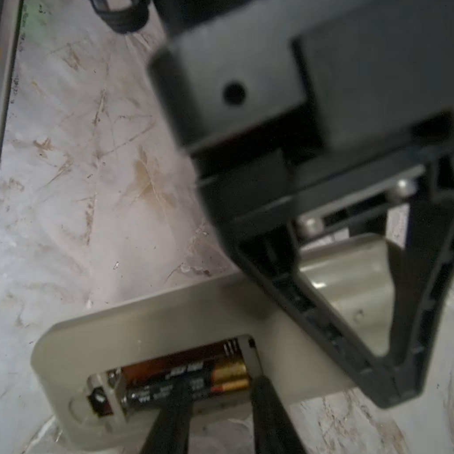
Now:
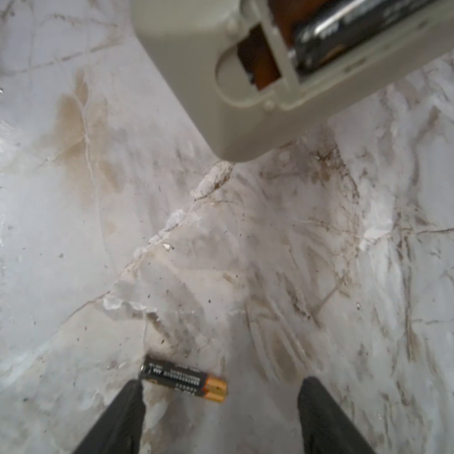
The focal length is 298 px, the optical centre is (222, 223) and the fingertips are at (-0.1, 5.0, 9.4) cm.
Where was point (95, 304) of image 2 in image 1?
[177, 271]
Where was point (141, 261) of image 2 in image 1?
[194, 242]
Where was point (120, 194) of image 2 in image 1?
[175, 209]
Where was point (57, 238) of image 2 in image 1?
[150, 239]
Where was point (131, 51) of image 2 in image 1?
[162, 129]
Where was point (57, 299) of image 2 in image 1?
[158, 271]
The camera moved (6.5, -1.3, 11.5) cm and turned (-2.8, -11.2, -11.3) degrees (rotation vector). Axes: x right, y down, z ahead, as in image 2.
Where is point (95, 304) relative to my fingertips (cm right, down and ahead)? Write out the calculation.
Same point in image 1: (177, 271)
Lens distortion: small
Corrected for the turn = (177, 271) rotated by (2.8, 11.2, 11.3) degrees = (228, 252)
Parallax in x = 228 − 95 = 133 px
Pixels from centre = 228 − 222 = 6 px
Depth = (focal length × move right − pixels from centre × move ahead) ÷ parallax = (298 × 6.5 − 6 × 11.5) ÷ 133 = (1937 − 69) ÷ 133 = 1868 ÷ 133 = 14.0 cm
Right of the camera ≈ -6.0 cm
Down from the camera ≈ 3.6 cm
From the fingertips = (right, down, depth) − fingertips = (-6.0, 3.6, 14.0) − (-0.1, 5.0, 9.4) = (-5.9, -1.4, 4.6) cm
If I closed now, would that point be between the fingertips? no
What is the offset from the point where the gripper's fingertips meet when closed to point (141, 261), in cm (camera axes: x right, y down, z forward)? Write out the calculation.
Same point in image 1: (194, 242)
Lens distortion: small
Corrected for the turn = (194, 242) rotated by (2.8, 11.2, 11.3) degrees = (250, 227)
Parallax in x = 250 − 141 = 109 px
Pixels from centre = 250 − 222 = 28 px
Depth = (focal length × move right − pixels from centre × move ahead) ÷ parallax = (298 × 6.5 − 28 × 11.5) ÷ 109 = (1937 − 322) ÷ 109 = 1615 ÷ 109 = 14.8 cm
Right of the camera = (x − centre x) × depth ÷ focal length = (141 − 222) × 14.8 ÷ 298 = -4.0 cm
Down from the camera = (y − centre y) × depth ÷ focal length = (261 − 223) × 14.8 ÷ 298 = 1.9 cm
From the fingertips = (right, down, depth) − fingertips = (-4.0, 1.9, 14.8) − (-0.1, 5.0, 9.4) = (-3.9, -3.1, 5.4) cm
If I closed now, would that point be between the fingertips? no
